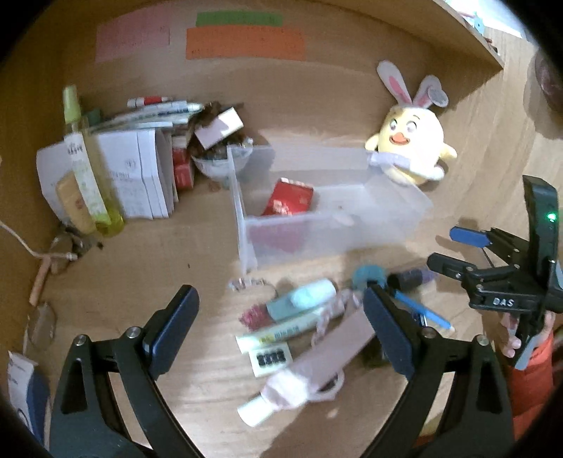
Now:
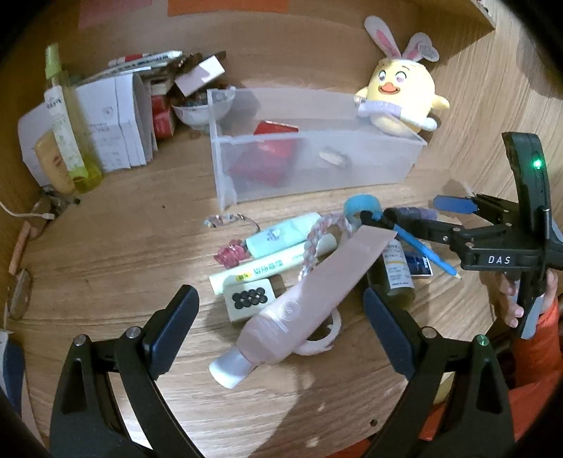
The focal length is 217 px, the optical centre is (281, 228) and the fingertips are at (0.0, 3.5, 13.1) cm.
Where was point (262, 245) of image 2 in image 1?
[281, 310]
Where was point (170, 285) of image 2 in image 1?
[199, 341]
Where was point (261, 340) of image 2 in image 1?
[281, 393]
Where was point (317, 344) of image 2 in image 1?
[325, 394]
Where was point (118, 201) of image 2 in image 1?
[142, 253]
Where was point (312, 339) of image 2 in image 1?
[321, 390]
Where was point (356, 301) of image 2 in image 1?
[359, 362]
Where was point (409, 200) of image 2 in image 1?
[414, 257]
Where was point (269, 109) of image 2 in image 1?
[284, 162]
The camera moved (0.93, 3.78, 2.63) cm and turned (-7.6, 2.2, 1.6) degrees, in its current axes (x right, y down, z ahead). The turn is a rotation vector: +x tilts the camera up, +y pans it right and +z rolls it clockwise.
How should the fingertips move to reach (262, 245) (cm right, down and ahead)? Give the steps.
Same point in image 1: (281, 310)
Lens distortion: too large to triangulate
Depth ≈ 17.2 cm
Right of the camera = (x − centre x) × depth ÷ focal length = (262 − 281) × 17.2 ÷ 217 = -1.5 cm
Down from the camera = (y − centre y) × depth ÷ focal length = (245 − 228) × 17.2 ÷ 217 = 1.3 cm
Offset = (right, down, depth) − fingertips = (-1.5, 1.3, 17.2) − (0.0, 3.5, 13.1) = (-1.5, -2.2, 4.1) cm
Between the fingers? no
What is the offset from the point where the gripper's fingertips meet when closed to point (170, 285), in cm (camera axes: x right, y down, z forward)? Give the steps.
Same point in image 1: (199, 341)
Lens distortion: large, but it has little effect on this depth
With the camera's turn undone = (199, 341) rotated by (7.6, -2.2, -1.6) degrees = (197, 310)
Disparity in x = 197 − 170 = 27 px
Pixels from centre = 197 − 281 = -84 px
Depth = (focal length × move right − pixels from centre × move ahead) ÷ disparity = (217 × 0.93 − (-84) × 2.63) ÷ 27 = (201.81 − (-220.92)) ÷ 27 = 422.73 ÷ 27 = 15.7 cm
Right of the camera ≈ -9.1 cm
Down from the camera ≈ 4.7 cm
Offset = (right, down, depth) − fingertips = (-9.1, 4.7, 15.7) − (0.0, 3.5, 13.1) = (-9.1, 1.2, 2.6) cm
Between the fingers? no
